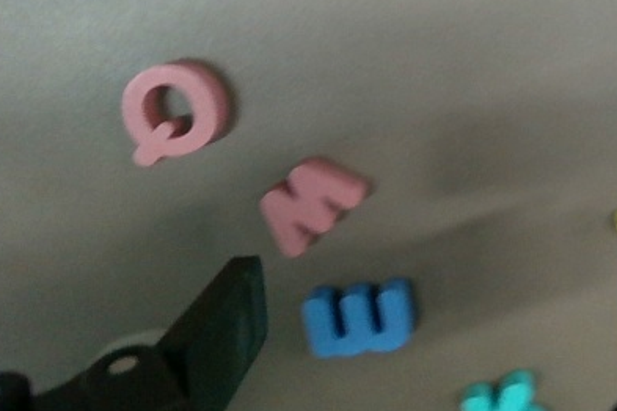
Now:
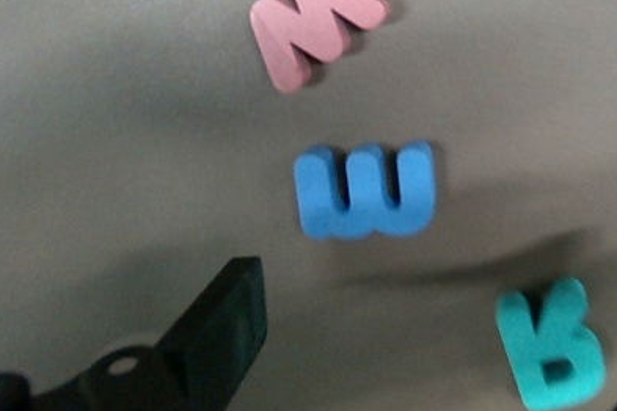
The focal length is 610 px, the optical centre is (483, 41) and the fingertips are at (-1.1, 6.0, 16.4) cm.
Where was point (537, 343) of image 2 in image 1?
out of view
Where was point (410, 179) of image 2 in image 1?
[391, 307]
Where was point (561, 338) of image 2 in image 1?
out of view
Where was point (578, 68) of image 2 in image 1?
[509, 220]
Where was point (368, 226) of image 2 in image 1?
[361, 345]
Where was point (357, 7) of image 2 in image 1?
[341, 191]
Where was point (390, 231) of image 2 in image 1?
[378, 348]
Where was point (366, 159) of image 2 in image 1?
[355, 296]
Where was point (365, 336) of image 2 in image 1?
out of view
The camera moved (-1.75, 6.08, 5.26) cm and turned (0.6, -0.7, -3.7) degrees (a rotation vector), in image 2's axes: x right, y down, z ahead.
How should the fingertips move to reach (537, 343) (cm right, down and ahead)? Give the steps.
Match in image 1: out of view, so can't triangulate
Depth by eye ≈ 17.0 cm
Right of the camera = (x - centre x) * depth / focal length = (537 - 483) * 17.0 / 610 = 1.5 cm
Down from the camera = (y - centre y) * depth / focal length = (343 - 41) * 17.0 / 610 = 8.4 cm
From the fingertips = (right, down, depth) - fingertips = (1.5, 8.4, 17.0) - (-1.1, 6.0, 16.4) = (2.6, 2.4, 0.6) cm
Would the fingertips close on that exact spot? no
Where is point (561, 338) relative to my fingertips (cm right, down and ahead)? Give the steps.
Match in image 1: out of view, so can't triangulate
Depth by eye ≈ 17.0 cm
Right of the camera = (x - centre x) * depth / focal length = (561 - 483) * 17.0 / 610 = 2.2 cm
Down from the camera = (y - centre y) * depth / focal length = (338 - 41) * 17.0 / 610 = 8.3 cm
From the fingertips = (right, down, depth) - fingertips = (2.2, 8.3, 17.0) - (-1.1, 6.0, 16.4) = (3.3, 2.3, 0.6) cm
Would the fingertips close on that exact spot? no
